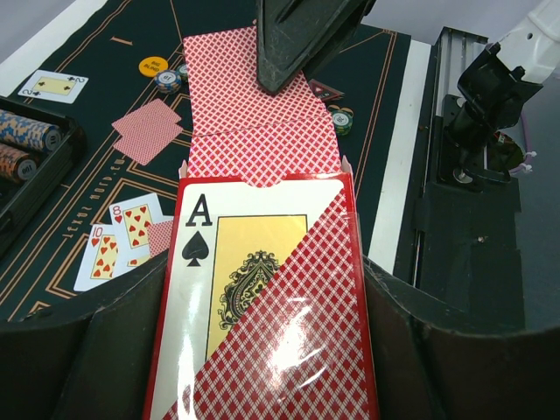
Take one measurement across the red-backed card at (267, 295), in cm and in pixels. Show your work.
True size ≈ 6.3 cm
Edges: (163, 296), (364, 295)
Size in pixels = √((364 − 163)² + (296 − 295)²) = 201 px
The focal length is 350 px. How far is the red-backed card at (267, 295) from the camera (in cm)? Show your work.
Depth = focal length × true size / size in pixels = 350 × 6.3 / 201 = 11.0 cm
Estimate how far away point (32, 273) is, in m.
0.404
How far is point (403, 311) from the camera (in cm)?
7.9
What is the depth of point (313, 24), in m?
0.168
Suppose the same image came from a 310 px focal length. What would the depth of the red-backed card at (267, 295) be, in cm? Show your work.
Depth = focal length × true size / size in pixels = 310 × 6.3 / 201 = 9.7 cm
